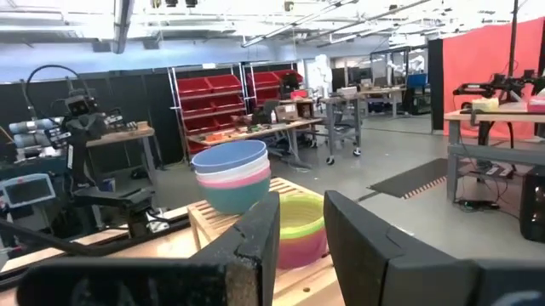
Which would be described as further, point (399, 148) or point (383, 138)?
point (383, 138)

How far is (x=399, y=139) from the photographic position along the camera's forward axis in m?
4.997

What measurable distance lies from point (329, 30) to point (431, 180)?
3.883 meters

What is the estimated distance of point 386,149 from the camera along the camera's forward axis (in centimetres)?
456.3

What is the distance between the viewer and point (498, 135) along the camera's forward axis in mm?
2964

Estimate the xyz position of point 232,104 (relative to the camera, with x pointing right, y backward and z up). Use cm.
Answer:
(-76.6, -511.4, 93.4)

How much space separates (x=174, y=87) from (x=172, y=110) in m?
0.423

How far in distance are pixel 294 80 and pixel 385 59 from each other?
2.290 metres

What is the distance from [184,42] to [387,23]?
4.189m

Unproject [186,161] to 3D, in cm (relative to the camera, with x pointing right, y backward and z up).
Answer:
(-163.6, -515.8, -12.6)

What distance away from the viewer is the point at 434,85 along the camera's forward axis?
4764 millimetres

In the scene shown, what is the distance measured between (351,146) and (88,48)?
4.972 metres

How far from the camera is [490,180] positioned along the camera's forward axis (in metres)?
2.483

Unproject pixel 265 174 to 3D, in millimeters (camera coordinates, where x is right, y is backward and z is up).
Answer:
(-17, -529, -37)

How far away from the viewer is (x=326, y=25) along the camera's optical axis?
567.4 centimetres

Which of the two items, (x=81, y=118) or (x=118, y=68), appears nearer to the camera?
(x=81, y=118)

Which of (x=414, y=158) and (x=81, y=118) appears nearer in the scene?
(x=81, y=118)

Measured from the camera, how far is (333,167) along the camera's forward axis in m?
4.004

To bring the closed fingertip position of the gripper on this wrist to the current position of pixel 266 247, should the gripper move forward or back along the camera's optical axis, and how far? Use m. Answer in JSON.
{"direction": "back", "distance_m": 0.044}

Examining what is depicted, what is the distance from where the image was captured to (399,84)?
20.654ft

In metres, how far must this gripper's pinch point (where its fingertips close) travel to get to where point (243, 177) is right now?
0.392

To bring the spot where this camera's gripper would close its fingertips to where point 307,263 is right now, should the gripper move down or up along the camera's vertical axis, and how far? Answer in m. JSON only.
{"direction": "down", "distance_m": 0.132}

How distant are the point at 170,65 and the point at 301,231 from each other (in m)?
5.617

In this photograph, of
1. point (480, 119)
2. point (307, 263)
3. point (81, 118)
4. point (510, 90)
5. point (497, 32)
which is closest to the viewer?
point (307, 263)

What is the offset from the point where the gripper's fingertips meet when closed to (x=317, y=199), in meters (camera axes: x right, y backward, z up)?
(0.055, -0.310, -0.049)

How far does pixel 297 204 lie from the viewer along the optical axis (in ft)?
1.468

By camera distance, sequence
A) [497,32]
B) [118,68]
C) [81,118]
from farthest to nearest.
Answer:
[118,68] > [497,32] > [81,118]
